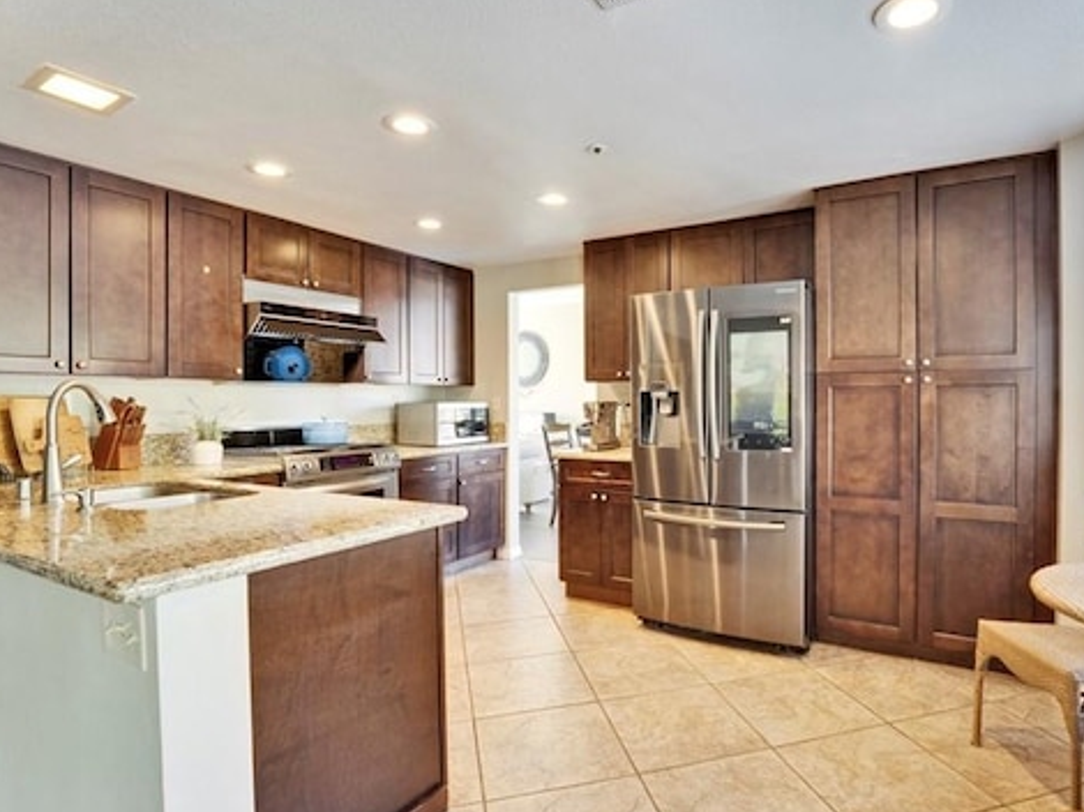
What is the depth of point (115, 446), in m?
2.93
